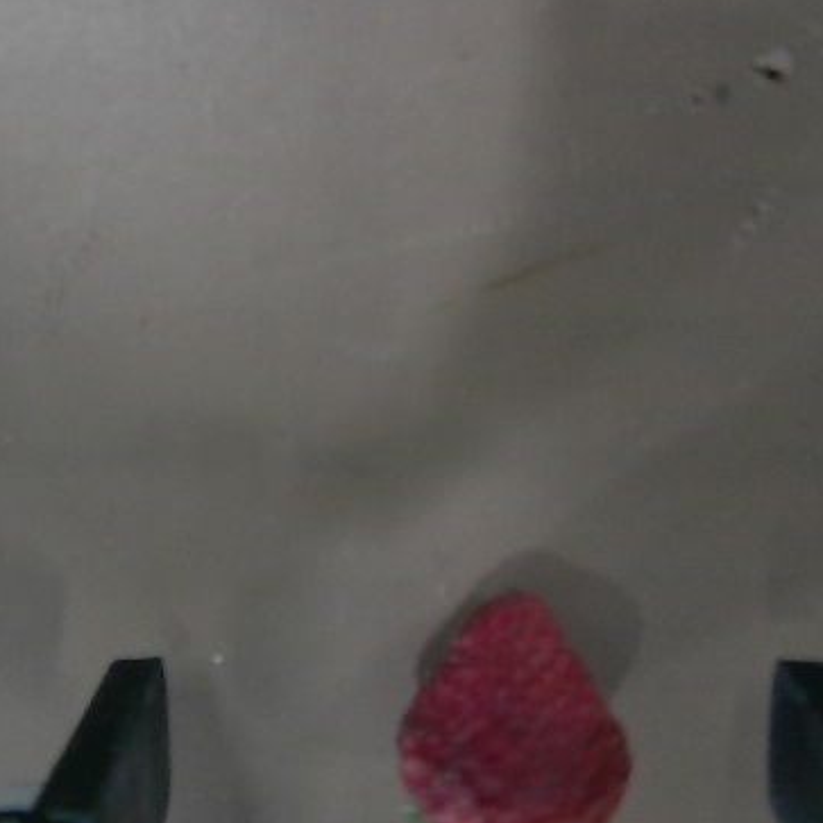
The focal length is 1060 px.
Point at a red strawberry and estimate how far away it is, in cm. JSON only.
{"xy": [513, 747], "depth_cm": 15.1}
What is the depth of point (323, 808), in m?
0.18
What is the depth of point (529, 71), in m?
0.13
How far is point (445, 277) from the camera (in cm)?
14.2
